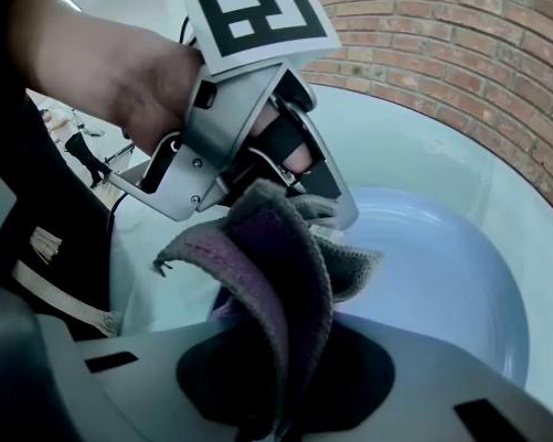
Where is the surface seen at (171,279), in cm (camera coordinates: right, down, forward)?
(-10.4, 5.7, 14.8)

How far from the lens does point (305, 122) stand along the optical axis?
7.9 centimetres

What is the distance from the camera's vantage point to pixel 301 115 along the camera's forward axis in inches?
3.03

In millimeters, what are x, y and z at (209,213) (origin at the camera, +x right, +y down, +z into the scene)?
(-80, -9, 193)

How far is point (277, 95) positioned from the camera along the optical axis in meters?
0.075

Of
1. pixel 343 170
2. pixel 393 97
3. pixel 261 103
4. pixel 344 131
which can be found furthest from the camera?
pixel 393 97

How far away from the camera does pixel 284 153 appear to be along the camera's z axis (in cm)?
8.9

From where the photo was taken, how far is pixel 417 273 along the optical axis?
11.0cm

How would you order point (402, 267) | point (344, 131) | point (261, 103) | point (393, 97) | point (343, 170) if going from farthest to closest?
point (393, 97) → point (344, 131) → point (343, 170) → point (402, 267) → point (261, 103)

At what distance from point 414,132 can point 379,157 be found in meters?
0.177

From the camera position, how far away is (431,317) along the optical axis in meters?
0.088

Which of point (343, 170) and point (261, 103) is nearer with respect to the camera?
point (261, 103)

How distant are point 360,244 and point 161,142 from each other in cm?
16.1

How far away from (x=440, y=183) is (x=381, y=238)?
0.166 m

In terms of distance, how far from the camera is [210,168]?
3.15 inches

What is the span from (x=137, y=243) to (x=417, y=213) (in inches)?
12.66

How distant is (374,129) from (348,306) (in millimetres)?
351

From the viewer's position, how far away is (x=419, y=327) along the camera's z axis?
87 mm

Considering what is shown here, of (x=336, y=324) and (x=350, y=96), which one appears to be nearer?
(x=336, y=324)

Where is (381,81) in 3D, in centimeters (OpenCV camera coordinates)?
(34.5, -48.6, 40.7)

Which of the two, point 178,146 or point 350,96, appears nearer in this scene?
point 178,146

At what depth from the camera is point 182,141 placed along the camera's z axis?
70mm

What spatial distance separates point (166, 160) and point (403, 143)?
1.185 feet
